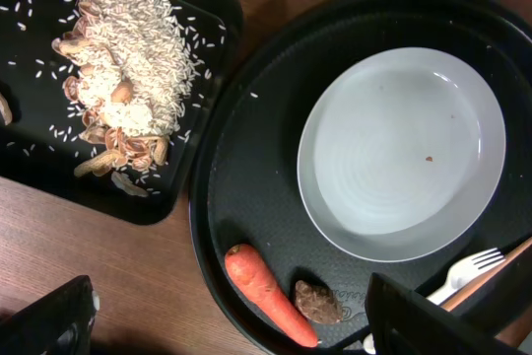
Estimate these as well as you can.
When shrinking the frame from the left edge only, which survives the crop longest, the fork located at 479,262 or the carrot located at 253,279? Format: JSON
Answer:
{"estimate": "the fork"}
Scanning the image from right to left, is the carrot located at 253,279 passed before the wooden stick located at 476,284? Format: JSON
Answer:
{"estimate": "no"}
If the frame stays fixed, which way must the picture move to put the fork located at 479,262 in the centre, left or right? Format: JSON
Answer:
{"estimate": "left"}
